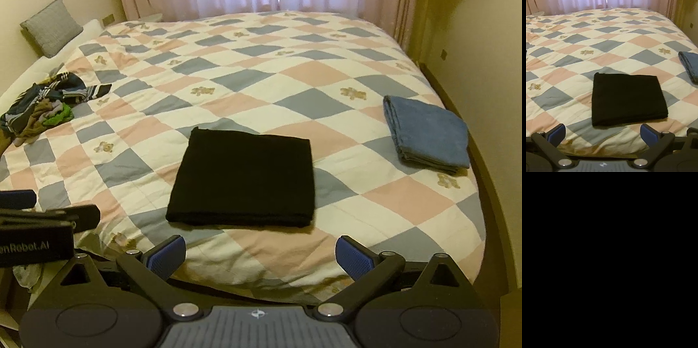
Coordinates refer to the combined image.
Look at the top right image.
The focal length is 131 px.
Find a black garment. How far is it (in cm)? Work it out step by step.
Position in the image: (627, 99)
Endpoints: (591, 99), (664, 97)
Size in the image = √((664 - 591)² + (99 - 97)²) = 73 px
Real size ≈ 28.9 cm
Distance = focal length · real size / size in the image = 131 · 28.9 / 73 = 51.9 cm
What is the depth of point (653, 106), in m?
0.465
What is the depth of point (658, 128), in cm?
44.3
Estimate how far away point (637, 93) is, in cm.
50.4
